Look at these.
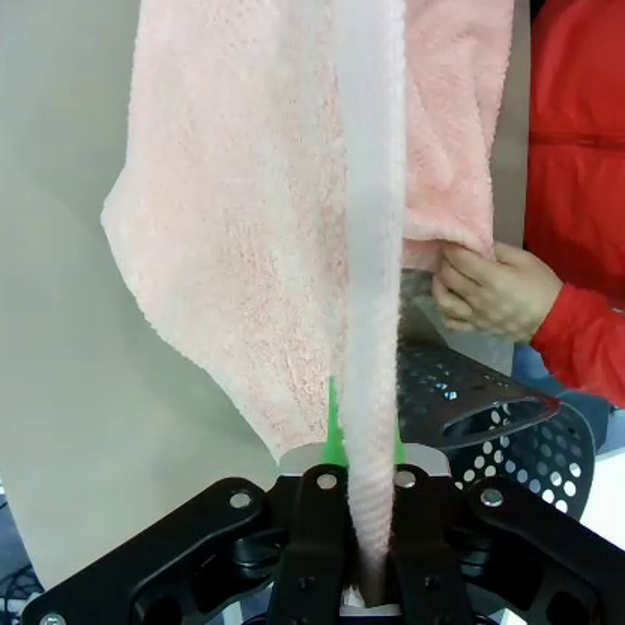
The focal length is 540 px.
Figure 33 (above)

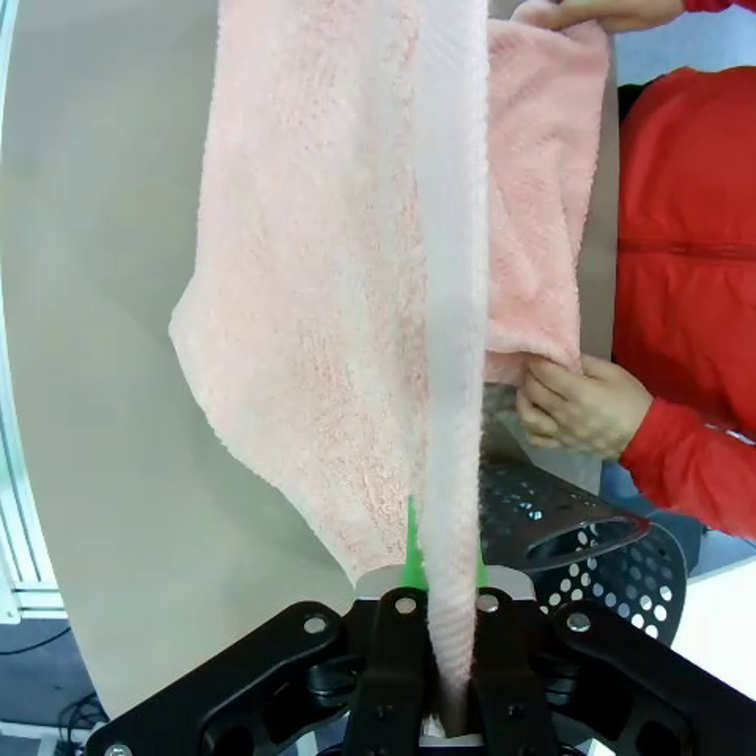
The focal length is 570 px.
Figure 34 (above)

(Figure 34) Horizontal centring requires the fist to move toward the left.
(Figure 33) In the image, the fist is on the right.
